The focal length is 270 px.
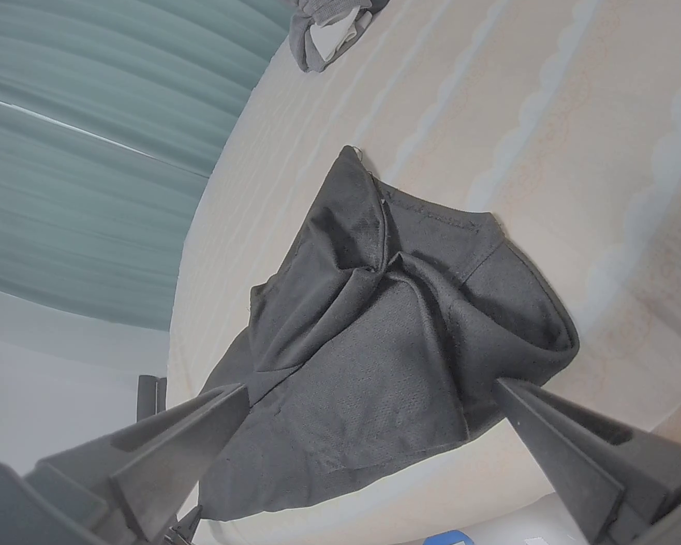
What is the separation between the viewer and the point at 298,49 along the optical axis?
15.59 inches

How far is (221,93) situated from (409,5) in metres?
1.469

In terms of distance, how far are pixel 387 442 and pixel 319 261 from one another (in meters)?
0.127

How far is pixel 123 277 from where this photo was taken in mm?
1836

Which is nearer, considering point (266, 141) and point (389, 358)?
point (389, 358)

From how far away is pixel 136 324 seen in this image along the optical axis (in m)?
2.190

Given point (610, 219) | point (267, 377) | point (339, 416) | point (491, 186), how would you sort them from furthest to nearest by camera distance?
point (267, 377), point (339, 416), point (491, 186), point (610, 219)

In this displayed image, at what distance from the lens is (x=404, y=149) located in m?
0.183

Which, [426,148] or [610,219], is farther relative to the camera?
[426,148]

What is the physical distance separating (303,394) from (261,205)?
31.1 centimetres

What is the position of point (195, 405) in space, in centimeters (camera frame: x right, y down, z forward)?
(-4.4, 4.0, 7.3)

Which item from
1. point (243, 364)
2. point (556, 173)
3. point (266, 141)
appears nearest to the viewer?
point (556, 173)

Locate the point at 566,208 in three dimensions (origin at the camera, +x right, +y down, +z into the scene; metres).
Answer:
(0.099, -0.027, 0.092)

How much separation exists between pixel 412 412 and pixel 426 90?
218mm

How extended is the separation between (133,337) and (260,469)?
2656 millimetres

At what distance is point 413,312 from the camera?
0.135 m

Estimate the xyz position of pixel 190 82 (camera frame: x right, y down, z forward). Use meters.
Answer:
(-0.856, -1.024, 1.171)

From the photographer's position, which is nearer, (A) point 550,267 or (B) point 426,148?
(A) point 550,267

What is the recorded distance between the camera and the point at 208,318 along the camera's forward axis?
0.536m

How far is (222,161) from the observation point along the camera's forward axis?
1.093m

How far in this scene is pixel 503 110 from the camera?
0.403ft

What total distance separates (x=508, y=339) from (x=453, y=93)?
0.543ft

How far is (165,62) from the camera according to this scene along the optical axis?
104.8 cm
